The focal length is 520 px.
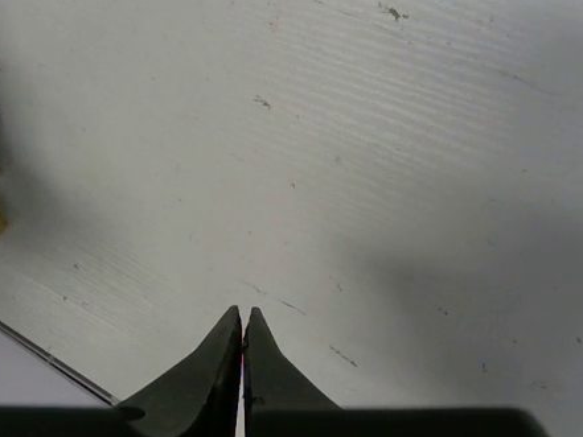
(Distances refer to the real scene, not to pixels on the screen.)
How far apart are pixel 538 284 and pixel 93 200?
8.86 inches

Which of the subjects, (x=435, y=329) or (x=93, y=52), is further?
(x=93, y=52)

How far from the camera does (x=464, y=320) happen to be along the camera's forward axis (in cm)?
21.5

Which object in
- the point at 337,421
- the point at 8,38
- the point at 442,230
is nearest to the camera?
the point at 337,421

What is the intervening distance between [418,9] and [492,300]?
4.41 inches

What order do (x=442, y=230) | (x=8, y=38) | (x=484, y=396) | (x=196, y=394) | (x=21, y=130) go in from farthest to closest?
(x=21, y=130) > (x=8, y=38) > (x=484, y=396) > (x=442, y=230) > (x=196, y=394)

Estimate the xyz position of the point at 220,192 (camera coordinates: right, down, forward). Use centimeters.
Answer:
(-3.4, -1.2, 24.5)

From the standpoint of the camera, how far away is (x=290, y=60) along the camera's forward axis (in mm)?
205

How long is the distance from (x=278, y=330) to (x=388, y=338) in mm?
58

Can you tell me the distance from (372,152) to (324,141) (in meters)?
0.020

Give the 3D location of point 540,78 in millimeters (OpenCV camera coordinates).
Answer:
(79, -44, 172)

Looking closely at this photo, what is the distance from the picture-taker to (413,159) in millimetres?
199

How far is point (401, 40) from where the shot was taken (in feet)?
0.608

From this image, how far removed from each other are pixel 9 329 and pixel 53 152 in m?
0.184

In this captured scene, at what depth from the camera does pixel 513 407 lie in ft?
0.724

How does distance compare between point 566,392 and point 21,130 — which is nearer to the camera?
point 566,392

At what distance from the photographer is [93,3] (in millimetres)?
235

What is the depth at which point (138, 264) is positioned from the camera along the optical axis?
290mm

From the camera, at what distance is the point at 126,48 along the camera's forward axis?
0.776 ft

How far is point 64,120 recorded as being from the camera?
0.890ft

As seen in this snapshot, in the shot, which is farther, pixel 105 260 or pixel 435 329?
pixel 105 260

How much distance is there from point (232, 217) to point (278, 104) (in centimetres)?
6.1

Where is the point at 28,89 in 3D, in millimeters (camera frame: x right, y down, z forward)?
(-140, -69, 274)
